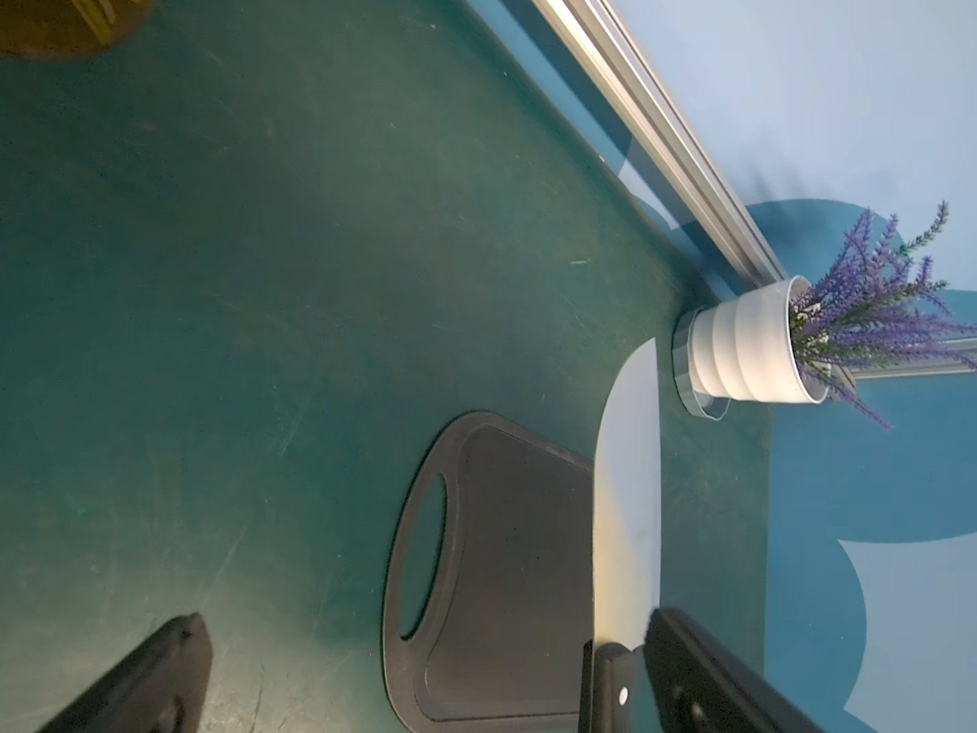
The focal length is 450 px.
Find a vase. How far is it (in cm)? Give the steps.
Position in the image: (741, 351)
Edges: (743, 295), (761, 401)
Apparent span = √((761 − 743)² + (401 − 295)²) = 108 px
Actual span ≈ 10.7 cm
Distance = focal length × actual span / apparent span = 450 × 10.7 / 108 = 44.6 cm
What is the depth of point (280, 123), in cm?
25.5
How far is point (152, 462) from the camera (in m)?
0.21
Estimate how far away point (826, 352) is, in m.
0.43
